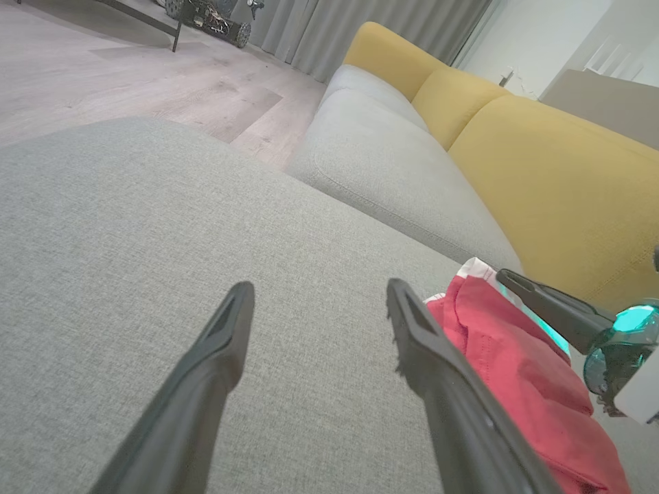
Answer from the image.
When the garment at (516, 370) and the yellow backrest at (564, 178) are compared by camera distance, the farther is the yellow backrest.
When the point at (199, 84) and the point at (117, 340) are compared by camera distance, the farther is the point at (199, 84).
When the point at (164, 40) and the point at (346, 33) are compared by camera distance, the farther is the point at (346, 33).
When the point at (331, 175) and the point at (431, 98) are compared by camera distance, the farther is the point at (431, 98).
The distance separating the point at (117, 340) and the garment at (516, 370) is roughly 10.3 in.
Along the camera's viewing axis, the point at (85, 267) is 7.8 in out.
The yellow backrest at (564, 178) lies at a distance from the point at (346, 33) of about 124.5 in.
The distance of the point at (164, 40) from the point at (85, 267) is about 94.5 in.
